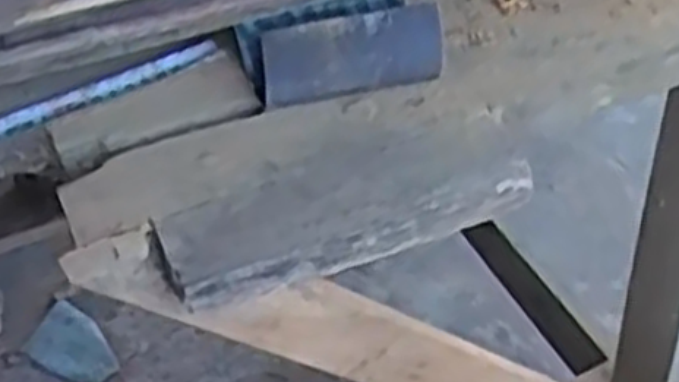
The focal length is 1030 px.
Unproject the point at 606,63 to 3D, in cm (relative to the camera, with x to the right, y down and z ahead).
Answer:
(15.6, -7.5, 60.3)

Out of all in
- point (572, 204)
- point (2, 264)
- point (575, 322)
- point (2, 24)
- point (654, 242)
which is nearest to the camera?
point (2, 24)

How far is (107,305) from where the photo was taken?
1.31 metres

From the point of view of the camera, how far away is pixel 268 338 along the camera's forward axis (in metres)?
0.57

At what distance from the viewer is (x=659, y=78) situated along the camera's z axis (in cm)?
61.9

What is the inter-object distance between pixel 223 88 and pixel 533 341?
77.1 cm

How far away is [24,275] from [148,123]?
2.493 ft

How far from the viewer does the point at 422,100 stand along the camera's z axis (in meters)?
0.58

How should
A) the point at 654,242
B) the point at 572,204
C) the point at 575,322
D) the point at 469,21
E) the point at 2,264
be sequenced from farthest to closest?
the point at 572,204, the point at 2,264, the point at 575,322, the point at 654,242, the point at 469,21

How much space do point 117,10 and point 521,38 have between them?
24.7 cm

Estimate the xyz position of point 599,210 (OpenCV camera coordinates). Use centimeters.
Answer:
(38.0, 2.8, 150.9)

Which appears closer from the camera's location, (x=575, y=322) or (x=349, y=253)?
(x=349, y=253)

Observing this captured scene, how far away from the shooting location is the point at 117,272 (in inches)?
19.47

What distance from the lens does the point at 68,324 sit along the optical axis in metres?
1.30

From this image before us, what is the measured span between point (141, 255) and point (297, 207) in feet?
0.26

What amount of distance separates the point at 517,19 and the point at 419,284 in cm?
75.8

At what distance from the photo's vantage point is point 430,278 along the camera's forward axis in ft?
4.44

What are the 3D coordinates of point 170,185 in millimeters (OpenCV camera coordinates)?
(-86, -3, 526)

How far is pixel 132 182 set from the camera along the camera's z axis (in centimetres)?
53.2

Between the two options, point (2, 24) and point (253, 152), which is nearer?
point (2, 24)

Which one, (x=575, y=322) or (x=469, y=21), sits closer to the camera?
(x=469, y=21)

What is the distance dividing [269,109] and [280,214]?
0.264 ft

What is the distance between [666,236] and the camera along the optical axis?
32.09 inches
